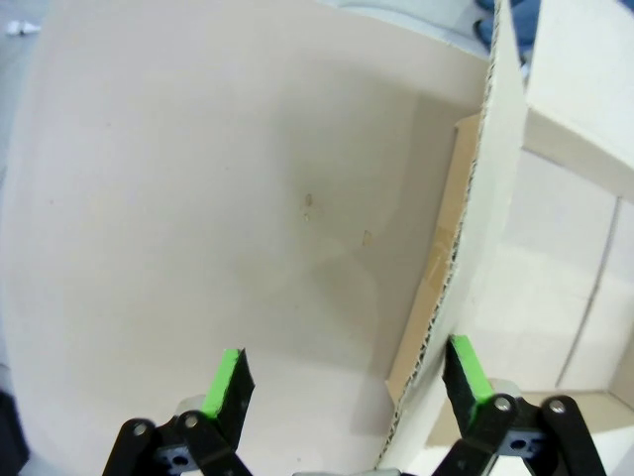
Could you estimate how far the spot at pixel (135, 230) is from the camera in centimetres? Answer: approximately 28.9 cm
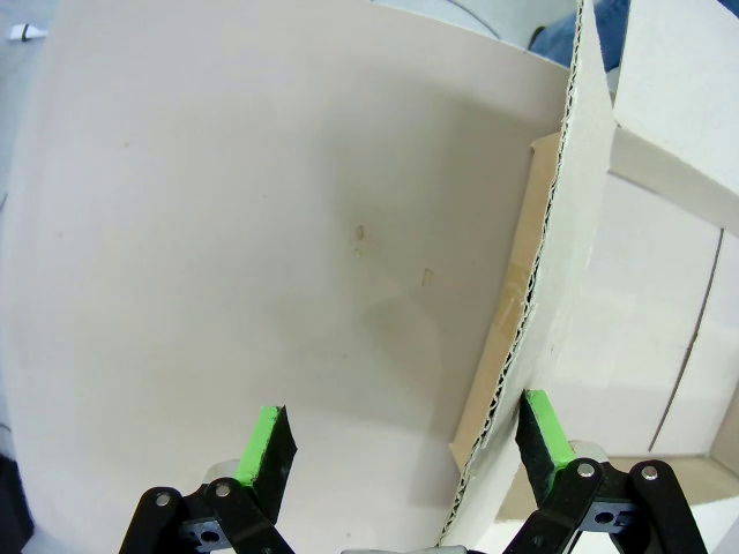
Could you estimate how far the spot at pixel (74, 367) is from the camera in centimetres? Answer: approximately 29.9 cm
